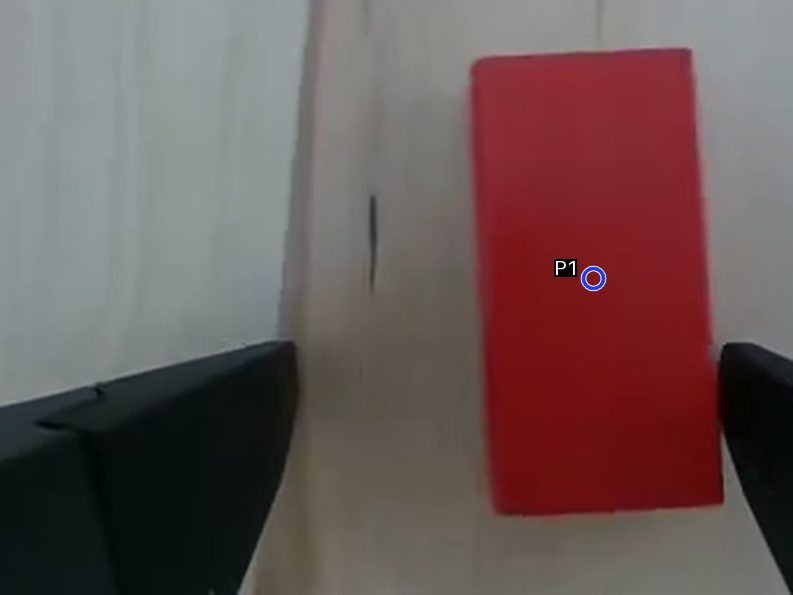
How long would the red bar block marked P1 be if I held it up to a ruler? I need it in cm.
Roughly 5.7 centimetres.
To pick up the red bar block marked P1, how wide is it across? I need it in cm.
Roughly 2.8 centimetres.
